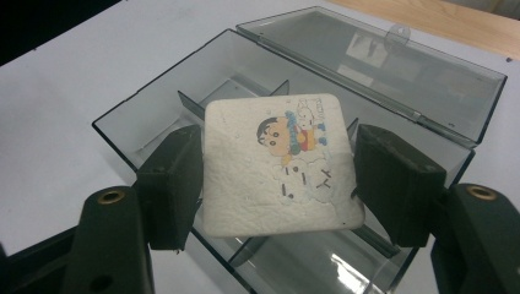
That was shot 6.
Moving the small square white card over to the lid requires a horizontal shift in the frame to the right.
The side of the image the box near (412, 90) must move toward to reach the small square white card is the left.
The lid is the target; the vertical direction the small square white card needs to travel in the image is up.
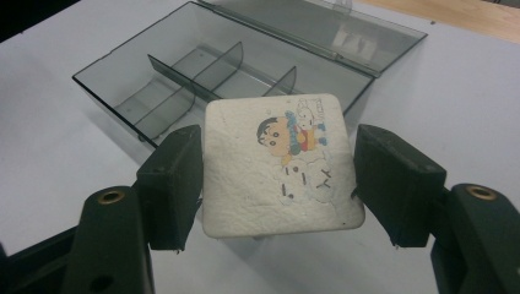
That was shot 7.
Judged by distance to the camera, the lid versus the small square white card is farther.
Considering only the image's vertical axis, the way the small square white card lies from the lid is down.
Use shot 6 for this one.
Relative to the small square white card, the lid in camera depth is farther.
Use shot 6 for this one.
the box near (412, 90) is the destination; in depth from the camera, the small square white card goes farther
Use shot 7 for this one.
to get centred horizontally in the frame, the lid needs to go left.
